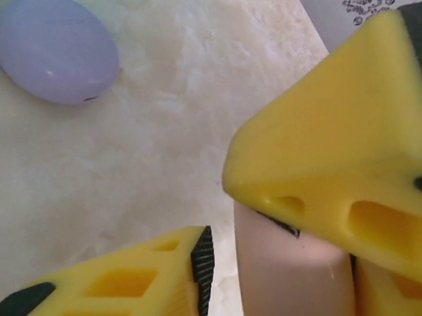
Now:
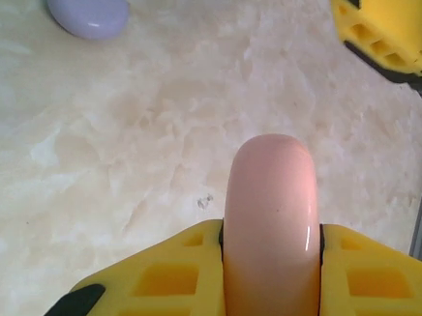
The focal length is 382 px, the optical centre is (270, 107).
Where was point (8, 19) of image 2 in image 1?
out of view
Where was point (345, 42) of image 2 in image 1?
moved
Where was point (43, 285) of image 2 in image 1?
out of view
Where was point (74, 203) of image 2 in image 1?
out of view
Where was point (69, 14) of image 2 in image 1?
[19, 48]
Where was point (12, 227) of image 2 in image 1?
out of view
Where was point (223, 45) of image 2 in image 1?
hidden
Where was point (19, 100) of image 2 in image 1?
out of view
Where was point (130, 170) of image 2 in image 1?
out of view
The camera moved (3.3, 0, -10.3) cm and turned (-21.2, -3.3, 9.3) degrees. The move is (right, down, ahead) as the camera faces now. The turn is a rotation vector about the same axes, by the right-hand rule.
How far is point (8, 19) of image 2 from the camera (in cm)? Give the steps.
Match in image 1: out of view, so can't triangulate
Estimated depth ≈ 22.1 cm
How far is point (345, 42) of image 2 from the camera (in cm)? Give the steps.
Match in image 1: it moved, so can't triangulate
Estimated depth ≈ 17.8 cm
